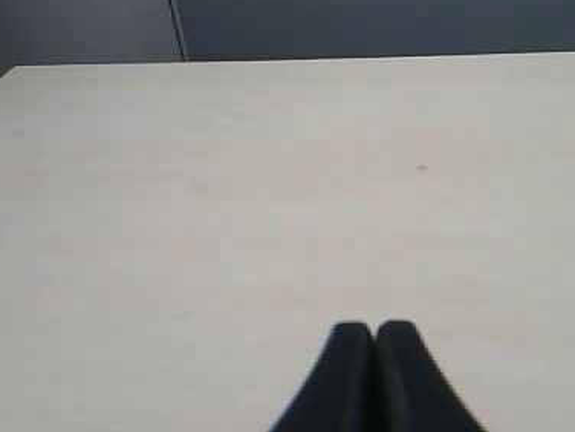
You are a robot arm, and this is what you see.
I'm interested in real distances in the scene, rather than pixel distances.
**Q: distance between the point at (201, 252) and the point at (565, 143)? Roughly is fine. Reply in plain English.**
About 11 inches, straight-line.

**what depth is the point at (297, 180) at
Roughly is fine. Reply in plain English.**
Somewhere near 21 inches.

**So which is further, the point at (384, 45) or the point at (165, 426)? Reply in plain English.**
Farther: the point at (384, 45)

